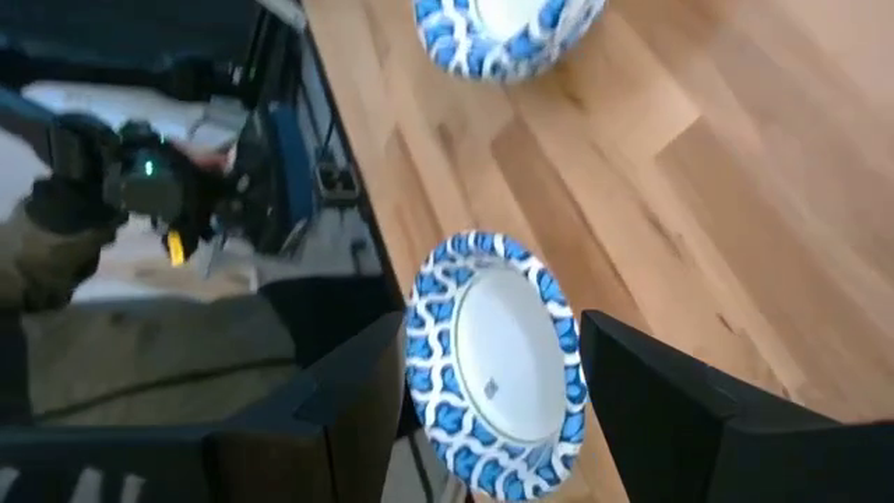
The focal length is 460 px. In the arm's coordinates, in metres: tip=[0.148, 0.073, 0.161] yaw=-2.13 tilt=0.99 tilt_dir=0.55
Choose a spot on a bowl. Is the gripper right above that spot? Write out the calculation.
Bowl: at (495, 41)
Going straight down, the gripper lands at: (776, 295)
Gap right in the picture ≈ -0.146 m
Gap up in the picture ≈ 0.163 m
Picture right, in the arm's axes = (cos(yaw), sin(yaw)) = (cos(-2.13), sin(-2.13)) = (-0.531, -0.848)
Picture up, in the arm's axes = (-sin(yaw), cos(yaw)) = (0.848, -0.531)
Move = gap right × picture right + gap up × picture up = -0.146 × (-0.531, -0.848) + 0.163 × (0.848, -0.531) = (0.216, 0.037) m
Target = tip + move = (0.148, 0.073) + (0.216, 0.037) = (0.364, 0.110) m
Length of the move = √(0.216² + 0.037²) = 0.219 m
Lined up (within 0.02 m)? 0.219 ≥ 0.02, so no
